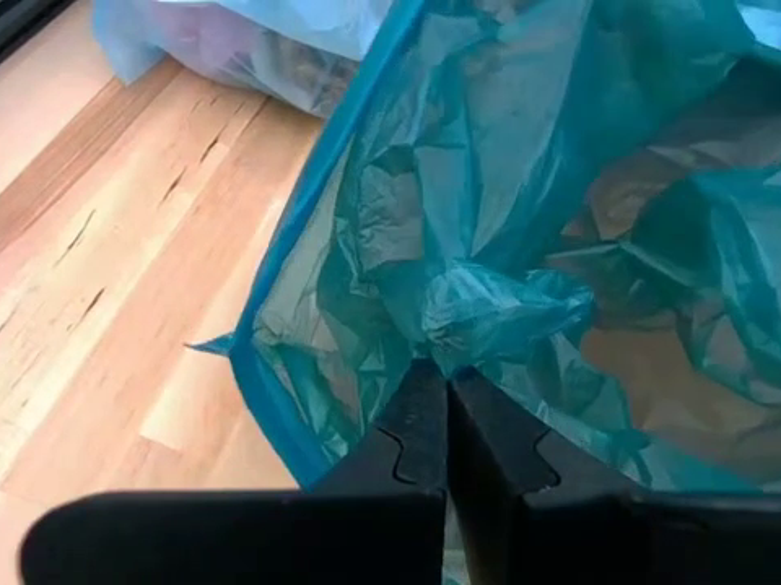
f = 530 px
How much left-right adjustment before the fingers are lined up with the bag located at (238,46)? -> Close to 5 inches to the left.
Which vertical way does the arm shift, in its camera's picture, to aim straight at the bag located at (238,46)? -> That's a move up.
What's the remaining forward stroke to the bag located at (238,46)? -> About 11 inches along the axis.
